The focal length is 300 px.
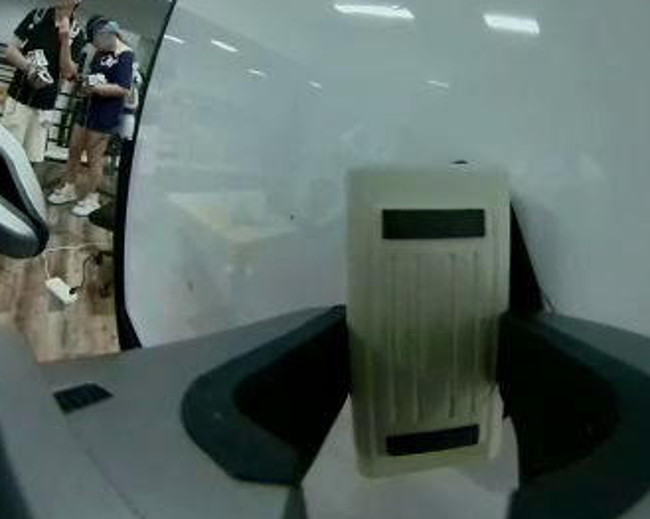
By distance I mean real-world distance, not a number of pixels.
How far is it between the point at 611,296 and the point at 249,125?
0.25m

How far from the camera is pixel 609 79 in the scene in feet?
0.21

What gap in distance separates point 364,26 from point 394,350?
16.7cm

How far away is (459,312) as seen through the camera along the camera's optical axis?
9.5 centimetres

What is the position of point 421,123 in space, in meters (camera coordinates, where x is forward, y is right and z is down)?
(0.124, 0.044, -0.063)

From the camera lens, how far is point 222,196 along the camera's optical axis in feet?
0.86

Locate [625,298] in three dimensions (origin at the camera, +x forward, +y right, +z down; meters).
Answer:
(0.082, 0.112, 0.025)

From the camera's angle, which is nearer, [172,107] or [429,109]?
[429,109]

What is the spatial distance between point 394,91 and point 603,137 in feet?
0.34

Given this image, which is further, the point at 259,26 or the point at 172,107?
the point at 172,107

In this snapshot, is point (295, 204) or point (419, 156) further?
point (295, 204)

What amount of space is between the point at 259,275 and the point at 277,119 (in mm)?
113

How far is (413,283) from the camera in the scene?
0.10 metres

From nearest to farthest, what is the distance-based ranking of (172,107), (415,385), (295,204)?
(415,385) < (295,204) < (172,107)

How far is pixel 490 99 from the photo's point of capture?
3.92 inches

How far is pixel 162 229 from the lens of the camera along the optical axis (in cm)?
38.5

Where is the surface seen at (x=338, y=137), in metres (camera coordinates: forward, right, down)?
(0.161, 0.006, -0.068)

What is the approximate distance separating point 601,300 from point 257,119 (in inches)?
9.47

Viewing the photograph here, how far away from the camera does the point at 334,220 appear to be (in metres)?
0.17

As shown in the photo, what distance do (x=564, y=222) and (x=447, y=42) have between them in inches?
3.95

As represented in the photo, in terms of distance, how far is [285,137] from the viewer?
0.19m

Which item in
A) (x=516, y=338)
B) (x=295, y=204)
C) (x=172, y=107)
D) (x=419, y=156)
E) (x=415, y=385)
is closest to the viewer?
(x=516, y=338)

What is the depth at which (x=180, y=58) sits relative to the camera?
1.094 feet
